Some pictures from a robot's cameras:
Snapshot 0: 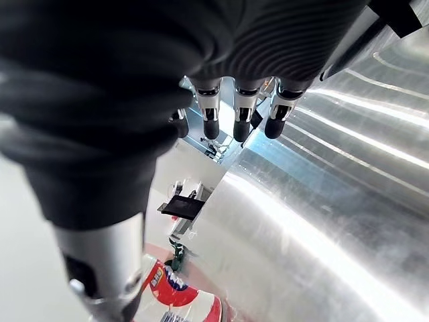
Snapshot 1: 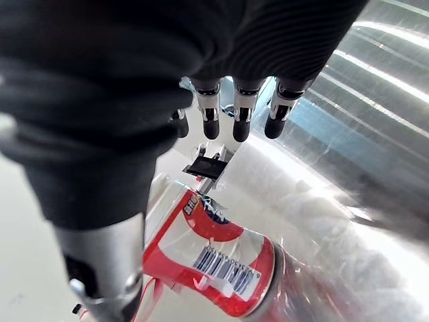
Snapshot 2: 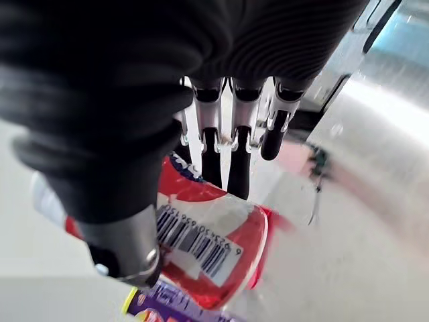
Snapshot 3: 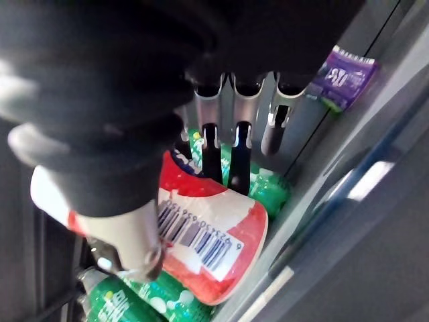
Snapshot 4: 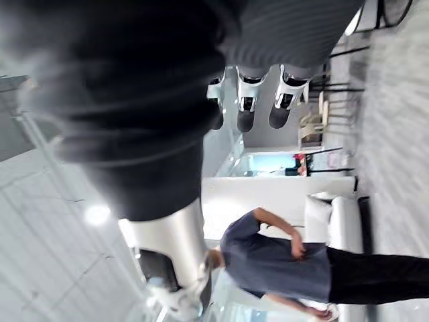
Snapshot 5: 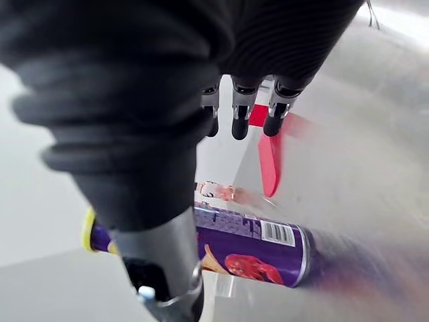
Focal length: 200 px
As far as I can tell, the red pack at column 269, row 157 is 42 centimetres from the camera.
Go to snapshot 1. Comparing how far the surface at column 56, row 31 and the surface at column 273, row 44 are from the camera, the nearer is the surface at column 56, row 31.
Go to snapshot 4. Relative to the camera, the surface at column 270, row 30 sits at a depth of 7 centimetres.
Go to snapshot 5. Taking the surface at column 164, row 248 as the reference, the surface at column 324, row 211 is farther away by 14 centimetres.
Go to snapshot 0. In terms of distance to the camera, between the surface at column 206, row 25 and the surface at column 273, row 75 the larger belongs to the surface at column 273, row 75.
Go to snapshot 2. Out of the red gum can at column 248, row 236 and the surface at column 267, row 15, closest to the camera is the surface at column 267, row 15.
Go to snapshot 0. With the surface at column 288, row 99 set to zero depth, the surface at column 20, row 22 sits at -11 centimetres.
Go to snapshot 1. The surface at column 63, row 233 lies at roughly 6 centimetres from the camera.
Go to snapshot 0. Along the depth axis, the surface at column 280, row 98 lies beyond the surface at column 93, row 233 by 9 centimetres.
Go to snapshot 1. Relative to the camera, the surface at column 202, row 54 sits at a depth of 6 centimetres.
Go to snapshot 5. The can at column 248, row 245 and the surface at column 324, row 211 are 9 centimetres apart.
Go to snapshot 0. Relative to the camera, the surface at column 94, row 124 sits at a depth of 5 centimetres.
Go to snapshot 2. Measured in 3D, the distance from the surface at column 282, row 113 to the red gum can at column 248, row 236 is 9 centimetres.
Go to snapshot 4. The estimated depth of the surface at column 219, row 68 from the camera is 6 centimetres.
